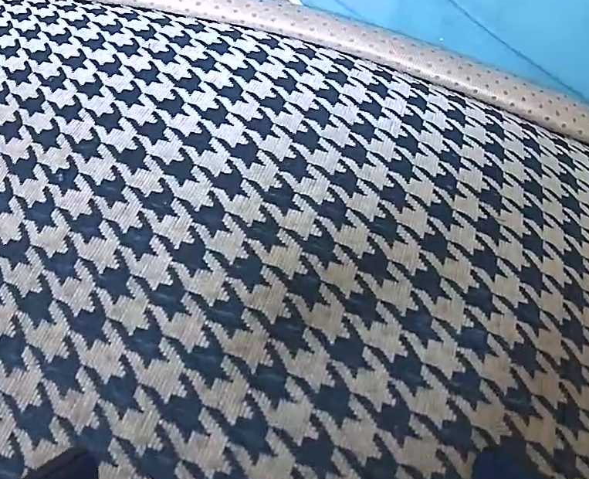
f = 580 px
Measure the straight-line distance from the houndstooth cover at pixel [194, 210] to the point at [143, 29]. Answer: 16.3 centimetres
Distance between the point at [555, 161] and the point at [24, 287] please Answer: 29.6 centimetres
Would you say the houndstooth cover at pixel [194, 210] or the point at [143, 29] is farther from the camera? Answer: The point at [143, 29]
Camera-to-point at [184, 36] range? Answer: 34.4 centimetres
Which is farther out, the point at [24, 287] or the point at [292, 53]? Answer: The point at [292, 53]
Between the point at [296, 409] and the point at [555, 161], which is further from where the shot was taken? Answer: The point at [555, 161]
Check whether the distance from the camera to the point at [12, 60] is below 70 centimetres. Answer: Yep
